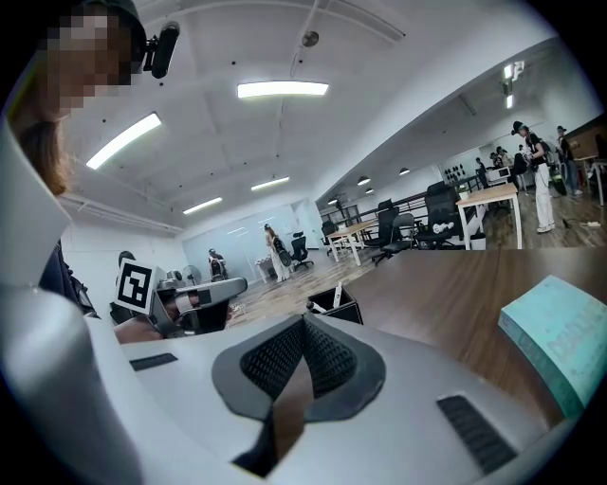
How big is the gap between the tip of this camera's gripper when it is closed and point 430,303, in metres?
0.367

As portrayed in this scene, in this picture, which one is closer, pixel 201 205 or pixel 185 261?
pixel 201 205

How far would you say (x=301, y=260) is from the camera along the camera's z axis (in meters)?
4.180

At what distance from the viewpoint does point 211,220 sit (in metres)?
4.406

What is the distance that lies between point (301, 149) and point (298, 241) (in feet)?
9.680

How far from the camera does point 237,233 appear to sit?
4.620 meters

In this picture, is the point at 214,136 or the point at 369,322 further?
the point at 214,136

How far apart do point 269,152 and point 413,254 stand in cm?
449.3

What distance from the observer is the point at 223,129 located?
2.278m

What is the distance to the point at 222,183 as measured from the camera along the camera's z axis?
409.4 cm

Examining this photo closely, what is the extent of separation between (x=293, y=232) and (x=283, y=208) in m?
0.949

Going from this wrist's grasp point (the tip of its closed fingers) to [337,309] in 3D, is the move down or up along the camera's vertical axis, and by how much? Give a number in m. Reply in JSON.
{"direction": "down", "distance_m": 0.058}

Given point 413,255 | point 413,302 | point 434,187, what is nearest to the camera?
point 413,302

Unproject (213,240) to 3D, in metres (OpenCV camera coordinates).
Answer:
(-3.088, -0.124, 4.390)

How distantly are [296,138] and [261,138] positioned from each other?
3.309 ft

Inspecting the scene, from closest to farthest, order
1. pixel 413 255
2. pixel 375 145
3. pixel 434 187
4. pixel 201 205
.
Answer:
1. pixel 413 255
2. pixel 434 187
3. pixel 375 145
4. pixel 201 205

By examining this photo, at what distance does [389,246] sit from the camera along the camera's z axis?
2047mm

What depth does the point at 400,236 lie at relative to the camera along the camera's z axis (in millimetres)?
2283

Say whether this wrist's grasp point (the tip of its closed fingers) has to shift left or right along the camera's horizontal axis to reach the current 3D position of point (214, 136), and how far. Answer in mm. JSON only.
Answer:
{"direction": "left", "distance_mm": 1934}

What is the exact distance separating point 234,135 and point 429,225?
4145 millimetres

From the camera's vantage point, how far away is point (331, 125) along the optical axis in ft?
9.942

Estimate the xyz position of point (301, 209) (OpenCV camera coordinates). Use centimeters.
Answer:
(-16.5, -133.4, 554.8)

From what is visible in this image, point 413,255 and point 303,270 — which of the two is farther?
point 303,270

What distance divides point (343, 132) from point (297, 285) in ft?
11.984

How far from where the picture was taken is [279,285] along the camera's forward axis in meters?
3.488

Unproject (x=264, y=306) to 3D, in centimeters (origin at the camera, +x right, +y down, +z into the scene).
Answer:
(-76.9, 117.3, 251.1)

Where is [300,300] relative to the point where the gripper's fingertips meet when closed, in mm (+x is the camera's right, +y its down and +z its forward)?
(-78, 886, 2168)
